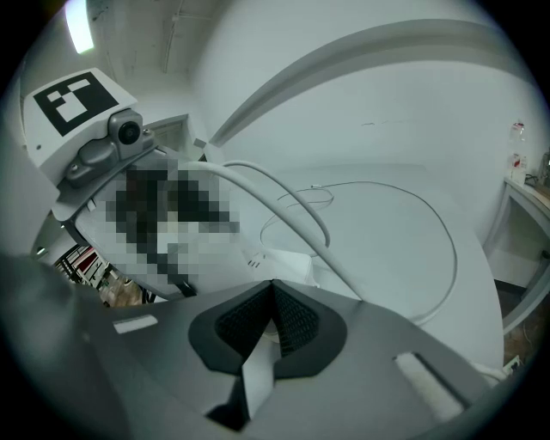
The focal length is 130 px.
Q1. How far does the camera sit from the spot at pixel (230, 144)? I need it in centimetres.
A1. Roughly 186.0 cm.

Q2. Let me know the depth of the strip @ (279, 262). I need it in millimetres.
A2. 142 mm or so.

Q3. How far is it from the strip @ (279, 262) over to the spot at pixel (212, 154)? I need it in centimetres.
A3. That's roughly 270.9 cm.

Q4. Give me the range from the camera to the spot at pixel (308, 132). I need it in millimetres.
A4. 914 mm from the camera.

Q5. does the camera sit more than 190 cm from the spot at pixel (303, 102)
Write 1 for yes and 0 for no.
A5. 0

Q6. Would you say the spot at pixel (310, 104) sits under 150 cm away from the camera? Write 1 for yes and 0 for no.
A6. 1

